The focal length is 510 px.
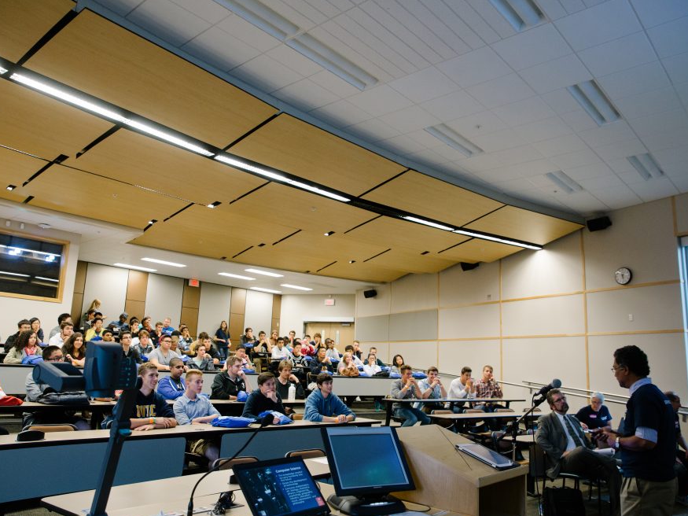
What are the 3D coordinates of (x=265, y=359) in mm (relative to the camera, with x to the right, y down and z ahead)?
(-1871, 2417, 11988)

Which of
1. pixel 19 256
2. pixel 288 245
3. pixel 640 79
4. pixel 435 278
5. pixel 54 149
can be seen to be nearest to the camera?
pixel 640 79

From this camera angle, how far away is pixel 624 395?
362 inches

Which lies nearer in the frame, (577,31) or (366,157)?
(577,31)

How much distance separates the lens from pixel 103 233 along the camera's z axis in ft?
33.1

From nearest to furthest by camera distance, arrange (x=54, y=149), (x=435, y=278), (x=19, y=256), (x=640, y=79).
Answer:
(x=640, y=79)
(x=54, y=149)
(x=19, y=256)
(x=435, y=278)

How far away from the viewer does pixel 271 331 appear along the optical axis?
57.2 ft

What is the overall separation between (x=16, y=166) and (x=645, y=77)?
7989mm

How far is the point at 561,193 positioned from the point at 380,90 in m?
4.85

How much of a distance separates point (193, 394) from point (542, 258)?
8.70 metres

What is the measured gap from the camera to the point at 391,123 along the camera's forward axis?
6.53 meters

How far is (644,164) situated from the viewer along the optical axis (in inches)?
304

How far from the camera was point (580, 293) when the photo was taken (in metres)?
10.3

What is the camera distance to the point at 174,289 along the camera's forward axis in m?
14.9

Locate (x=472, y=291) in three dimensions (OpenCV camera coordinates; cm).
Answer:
(322, 83, 1272)

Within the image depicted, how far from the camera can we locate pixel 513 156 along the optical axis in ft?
24.4

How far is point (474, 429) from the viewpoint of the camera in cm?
780

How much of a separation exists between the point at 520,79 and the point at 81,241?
30.9 ft

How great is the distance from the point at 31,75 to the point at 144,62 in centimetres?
123

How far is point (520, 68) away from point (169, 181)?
5.13 m

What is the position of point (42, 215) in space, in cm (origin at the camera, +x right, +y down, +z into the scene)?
(-528, -75, 875)

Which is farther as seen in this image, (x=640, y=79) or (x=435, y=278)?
(x=435, y=278)
